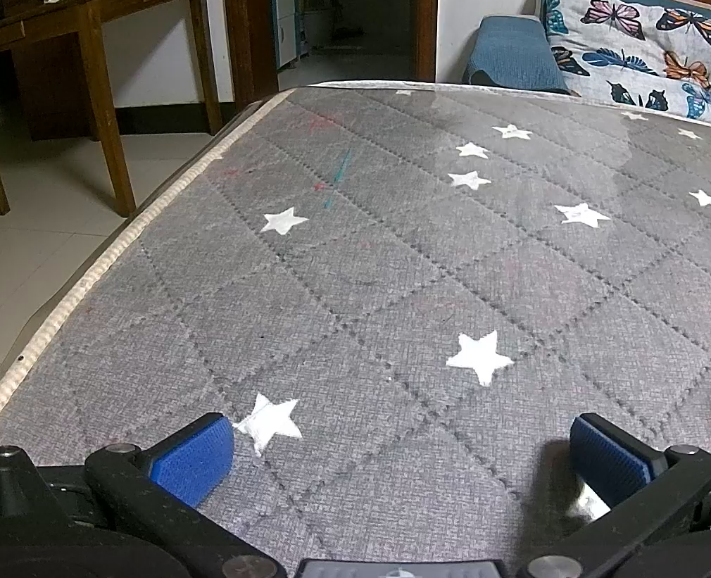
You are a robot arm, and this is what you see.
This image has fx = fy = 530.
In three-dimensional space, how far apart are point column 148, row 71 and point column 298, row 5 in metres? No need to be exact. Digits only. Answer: 1.3
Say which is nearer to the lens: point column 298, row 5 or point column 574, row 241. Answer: point column 574, row 241
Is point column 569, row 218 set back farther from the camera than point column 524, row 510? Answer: yes
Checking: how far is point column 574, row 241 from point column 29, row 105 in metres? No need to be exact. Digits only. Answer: 3.1
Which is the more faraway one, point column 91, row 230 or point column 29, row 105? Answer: point column 29, row 105
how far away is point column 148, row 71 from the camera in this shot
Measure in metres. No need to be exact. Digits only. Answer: 2.1
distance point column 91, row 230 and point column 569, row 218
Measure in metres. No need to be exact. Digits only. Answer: 1.8
